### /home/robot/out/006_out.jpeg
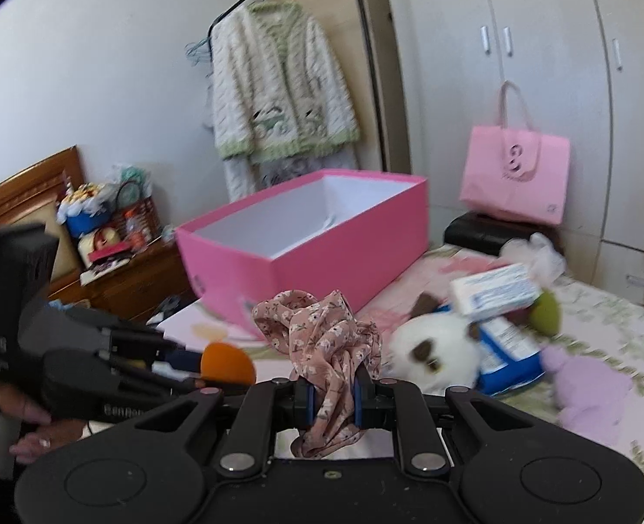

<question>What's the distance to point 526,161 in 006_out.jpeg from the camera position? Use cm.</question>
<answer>74.2 cm.</answer>
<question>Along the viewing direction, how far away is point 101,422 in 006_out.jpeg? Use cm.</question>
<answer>11.8 cm.</answer>
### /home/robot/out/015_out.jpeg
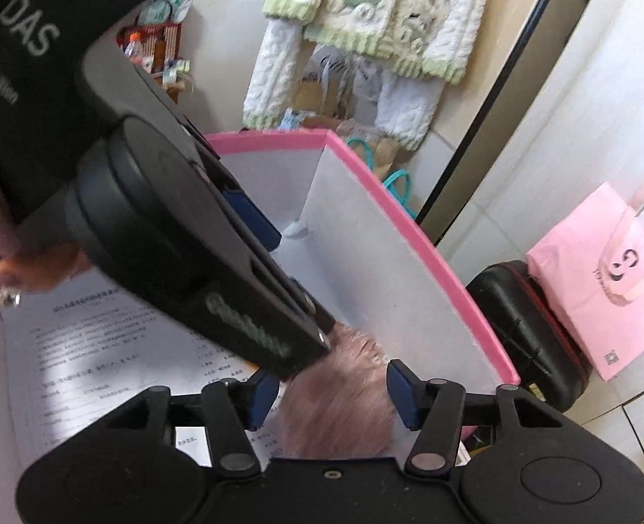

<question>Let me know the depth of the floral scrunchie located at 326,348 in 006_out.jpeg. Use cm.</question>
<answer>11.2 cm.</answer>
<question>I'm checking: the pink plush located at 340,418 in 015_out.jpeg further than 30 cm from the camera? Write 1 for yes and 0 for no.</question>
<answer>0</answer>
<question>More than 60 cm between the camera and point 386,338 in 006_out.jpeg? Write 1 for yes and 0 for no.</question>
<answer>0</answer>
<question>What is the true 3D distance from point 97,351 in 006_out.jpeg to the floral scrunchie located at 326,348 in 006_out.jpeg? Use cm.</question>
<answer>14.4 cm.</answer>
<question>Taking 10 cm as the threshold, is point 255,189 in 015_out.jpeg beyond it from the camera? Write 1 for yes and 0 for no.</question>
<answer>1</answer>
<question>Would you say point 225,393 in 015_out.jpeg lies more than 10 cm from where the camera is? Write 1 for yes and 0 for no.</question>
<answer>0</answer>
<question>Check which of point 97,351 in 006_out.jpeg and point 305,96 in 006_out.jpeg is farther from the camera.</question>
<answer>Point 305,96 in 006_out.jpeg.</answer>
